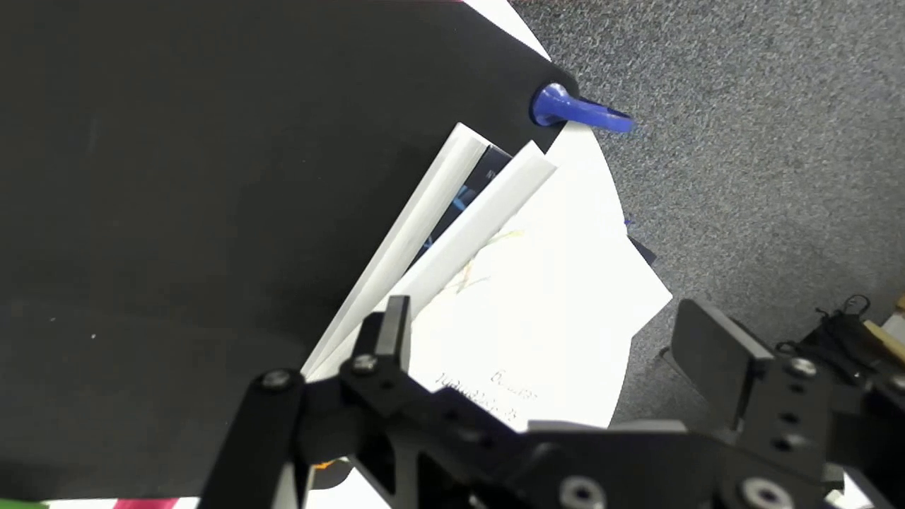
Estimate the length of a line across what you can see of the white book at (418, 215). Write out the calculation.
True size ≈ 20.7 cm
Endpoints: (321, 362), (474, 132)
Size in pixels = √((474 − 321)² + (362 − 132)²) = 276 px
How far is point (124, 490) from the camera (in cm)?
37.5
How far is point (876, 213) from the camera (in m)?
2.16
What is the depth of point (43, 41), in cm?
22.3
